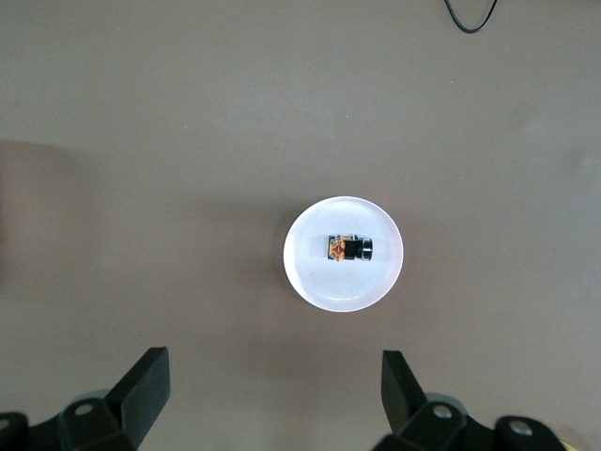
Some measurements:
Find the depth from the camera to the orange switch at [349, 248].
The depth is 547 mm.
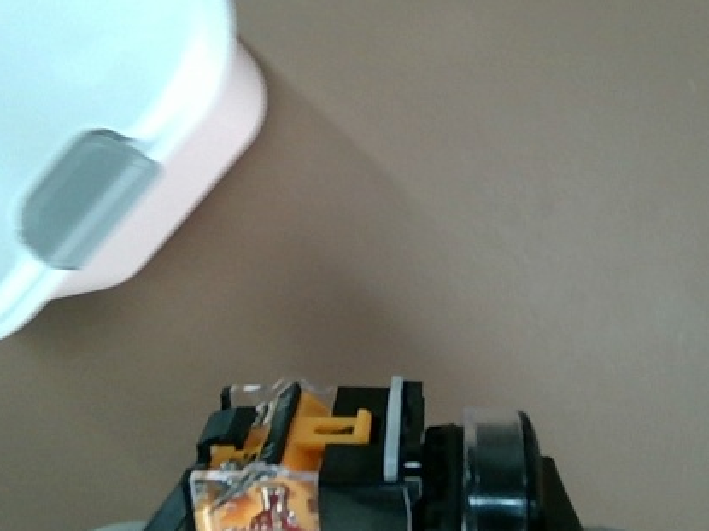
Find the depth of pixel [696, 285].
The depth is 398 mm.
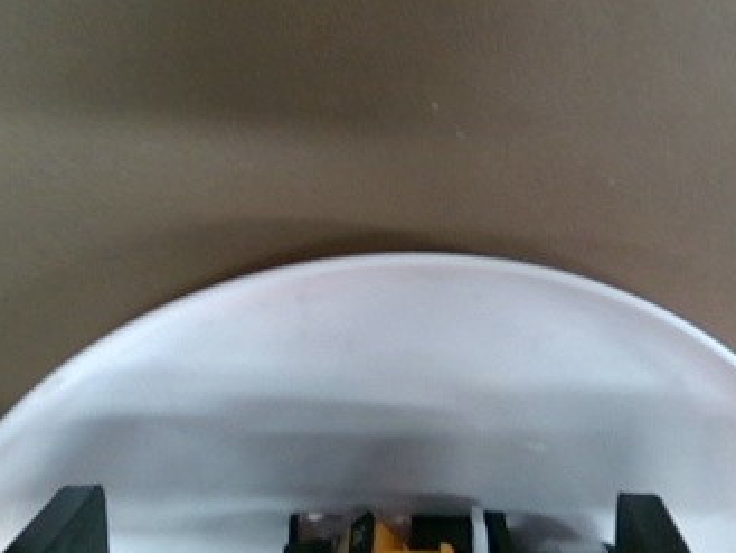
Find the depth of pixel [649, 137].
The depth is 153 mm.
